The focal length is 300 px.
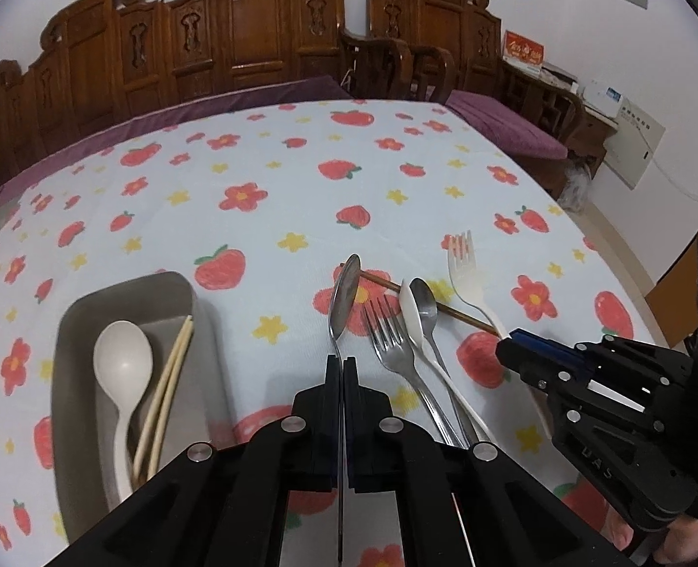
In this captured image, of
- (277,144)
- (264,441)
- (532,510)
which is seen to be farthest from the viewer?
(277,144)

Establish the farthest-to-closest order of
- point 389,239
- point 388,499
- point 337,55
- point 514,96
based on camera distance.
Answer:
point 514,96, point 337,55, point 389,239, point 388,499

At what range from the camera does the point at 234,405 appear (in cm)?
18.5

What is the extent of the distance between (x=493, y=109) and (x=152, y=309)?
1268 mm

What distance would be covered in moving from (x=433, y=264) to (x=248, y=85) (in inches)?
42.88

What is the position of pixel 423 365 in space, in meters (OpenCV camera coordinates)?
(0.056, 0.061, 0.216)

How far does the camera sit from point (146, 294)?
18.5 centimetres

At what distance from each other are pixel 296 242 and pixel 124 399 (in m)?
0.205

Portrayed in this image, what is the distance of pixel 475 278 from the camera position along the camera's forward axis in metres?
0.183

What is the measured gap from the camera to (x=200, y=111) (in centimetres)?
78.5

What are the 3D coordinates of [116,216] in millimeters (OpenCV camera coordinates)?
(-298, -89, 295)

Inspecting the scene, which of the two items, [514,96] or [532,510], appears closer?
[532,510]

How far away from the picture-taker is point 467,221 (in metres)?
0.325

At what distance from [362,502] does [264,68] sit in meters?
1.266

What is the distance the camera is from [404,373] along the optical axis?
0.688 ft

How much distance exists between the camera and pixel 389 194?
1.119 feet

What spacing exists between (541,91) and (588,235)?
2.594 feet

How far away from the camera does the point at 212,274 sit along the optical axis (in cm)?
25.1

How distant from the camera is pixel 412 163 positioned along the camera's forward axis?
39.4 cm

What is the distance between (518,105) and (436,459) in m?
1.544

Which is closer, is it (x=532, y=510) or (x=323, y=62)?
(x=532, y=510)

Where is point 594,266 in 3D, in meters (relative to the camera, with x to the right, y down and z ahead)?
(0.336, -0.026, 0.309)

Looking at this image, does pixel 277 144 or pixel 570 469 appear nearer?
pixel 570 469
